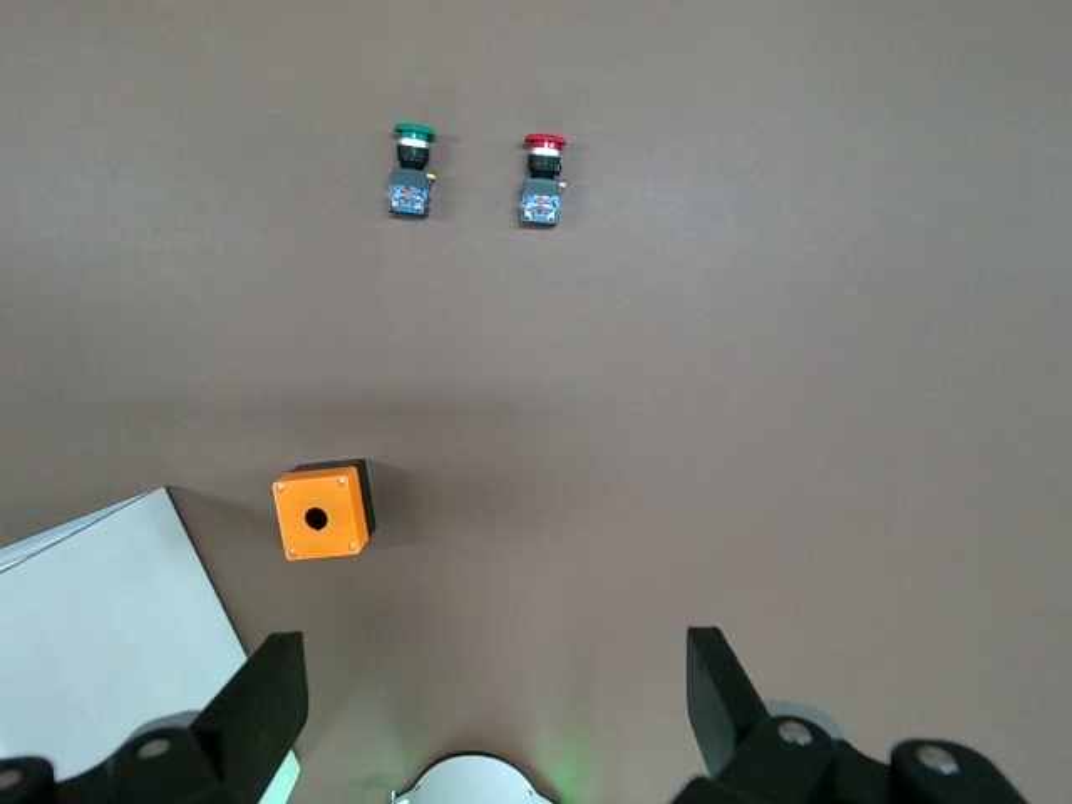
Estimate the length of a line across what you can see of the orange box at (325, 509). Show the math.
Actual size ≈ 8.6 cm
Edges: (277, 515), (370, 505)
Size in pixels = √((370 - 277)² + (515 - 505)²) = 94 px
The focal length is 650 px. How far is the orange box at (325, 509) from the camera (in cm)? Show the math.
Depth = focal length · actual size / size in pixels = 650 · 8.6 / 94 = 59.5 cm
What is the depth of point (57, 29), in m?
0.59
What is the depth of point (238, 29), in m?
0.59
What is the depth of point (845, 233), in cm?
61.5
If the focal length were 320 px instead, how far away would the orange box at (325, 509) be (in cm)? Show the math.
Depth = focal length · actual size / size in pixels = 320 · 8.6 / 94 = 29.3 cm
